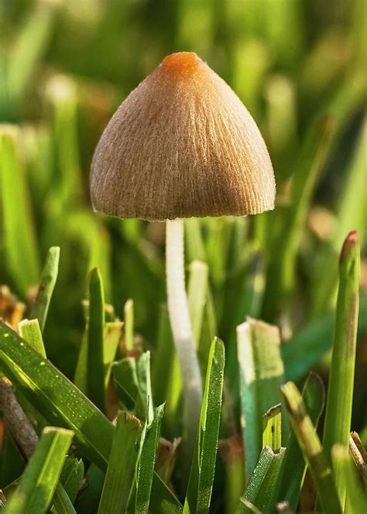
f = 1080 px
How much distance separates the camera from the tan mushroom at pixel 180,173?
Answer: Approximately 0.12 metres.
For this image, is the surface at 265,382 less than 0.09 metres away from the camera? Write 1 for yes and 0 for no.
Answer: 0
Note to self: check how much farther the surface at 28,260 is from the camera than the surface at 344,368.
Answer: 0.05 metres.
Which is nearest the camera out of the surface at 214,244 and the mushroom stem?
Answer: Closer: the mushroom stem
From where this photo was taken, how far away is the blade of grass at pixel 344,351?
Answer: It's roughly 0.12 metres from the lens.
